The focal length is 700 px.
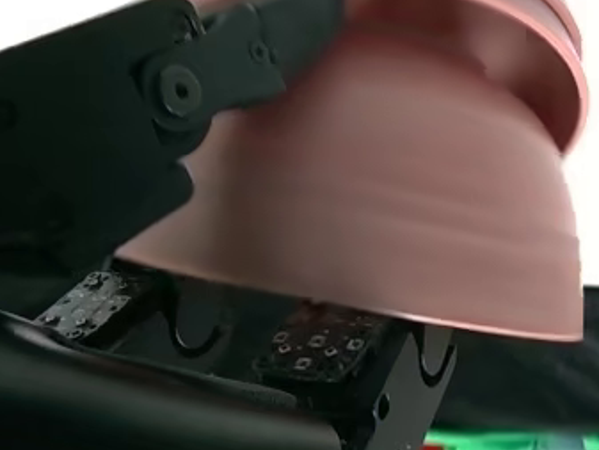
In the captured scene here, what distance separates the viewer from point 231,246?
122mm

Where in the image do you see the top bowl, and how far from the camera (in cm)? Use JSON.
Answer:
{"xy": [391, 169], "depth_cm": 12.6}

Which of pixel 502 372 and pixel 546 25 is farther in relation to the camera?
pixel 502 372

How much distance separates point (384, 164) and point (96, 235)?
0.183 feet

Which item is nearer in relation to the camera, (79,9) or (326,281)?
(326,281)

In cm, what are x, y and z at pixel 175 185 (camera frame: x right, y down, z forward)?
(-1.7, -0.5, 9.7)

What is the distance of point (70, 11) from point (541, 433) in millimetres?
803

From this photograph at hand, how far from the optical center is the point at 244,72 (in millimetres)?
105

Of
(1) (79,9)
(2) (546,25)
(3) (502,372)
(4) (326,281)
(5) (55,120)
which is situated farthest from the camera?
(3) (502,372)

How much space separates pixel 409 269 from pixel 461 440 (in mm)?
811

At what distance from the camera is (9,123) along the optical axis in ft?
0.266

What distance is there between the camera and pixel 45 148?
84 millimetres

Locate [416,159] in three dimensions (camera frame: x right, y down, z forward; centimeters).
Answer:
(2.2, -1.2, 12.8)

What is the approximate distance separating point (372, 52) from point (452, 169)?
28 mm

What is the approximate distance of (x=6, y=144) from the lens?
0.081m

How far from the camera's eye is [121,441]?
68 mm

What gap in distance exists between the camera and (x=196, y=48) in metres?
0.097

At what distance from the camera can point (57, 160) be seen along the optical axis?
3.34 inches
